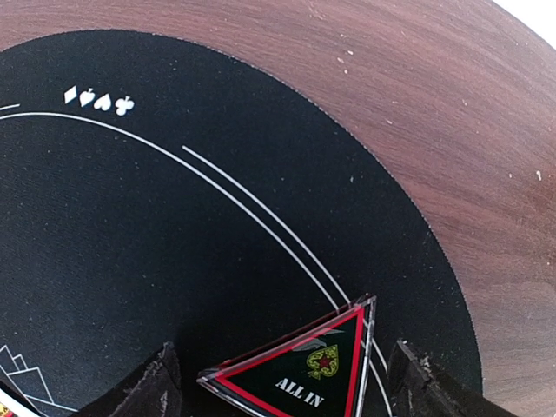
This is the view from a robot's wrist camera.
Camera distance of pixel (419,240)? Tell me briefly. Answer: 0.11 m, roughly.
Determine the distance from pixel (142,387) to pixel (419,240). Tell me briefly. Answer: It comes to 0.11 m.
please estimate depth for pixel (115,104)
Tell me briefly. Answer: Approximately 0.11 m.
Looking at this photo, what's the depth of pixel (387,168)? Tell me briefly. Answer: That's 0.12 m.
What's the camera's distance to pixel (248,234)? Tell me briefly. Answer: Around 0.11 m.
Could you estimate how far pixel (492,48) is from the camera? Tell me briefly. Answer: The camera is 0.15 m from pixel (492,48).
I'd like to know the distance between pixel (492,48) and pixel (313,391). Tell me briefly. Answer: 0.23 m
